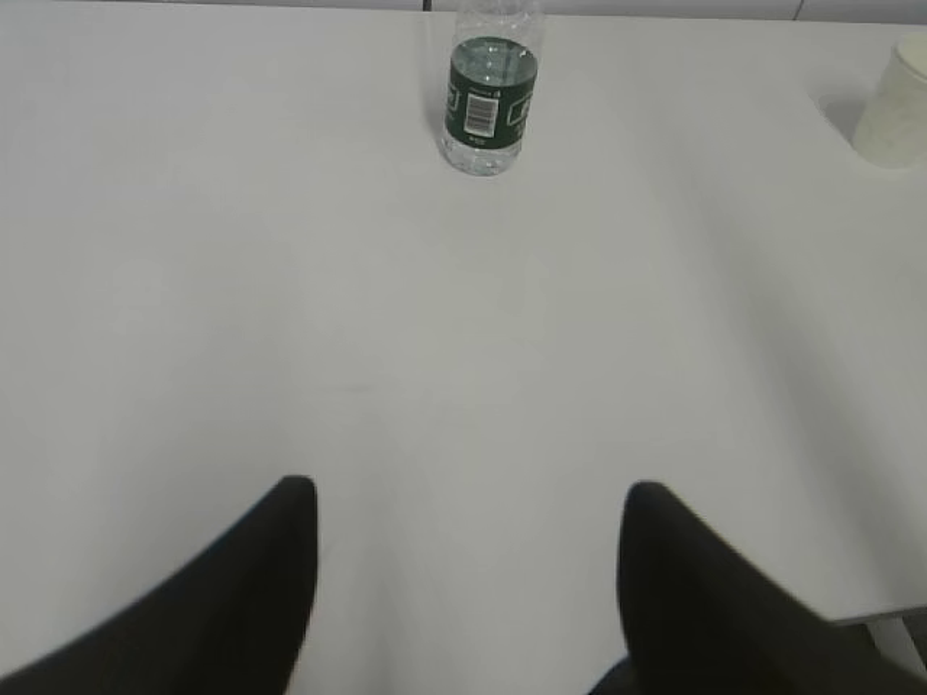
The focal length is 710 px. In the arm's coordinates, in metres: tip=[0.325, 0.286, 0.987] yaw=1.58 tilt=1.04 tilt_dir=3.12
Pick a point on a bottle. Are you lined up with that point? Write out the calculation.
Bottle: pixel (497, 36)
Going straight down, the gripper lands: below the image
Offset right in the image ~ 0.024 m
Offset up in the image ~ 0.389 m
Image right, in the arm's axes = (cos(yaw), sin(yaw)) = (cos(1.58), sin(1.58)) = (-0.009, 1.000)
Image up, in the arm's axes = (-sin(yaw), cos(yaw)) = (-1.000, -0.009)
Move = offset right * image right + offset up * image up = 0.024 * (-0.009, 1.000) + 0.389 * (-1.000, -0.009) = (-0.389, 0.020) m
New position = tip + move = (0.325, 0.286) + (-0.389, 0.020) = (-0.064, 0.306) m
Length of the move = sqrt((-0.389)**2 + 0.020**2) = 0.390 m
Lined up (within 0.02 m)? 0.390 >= 0.02, so no
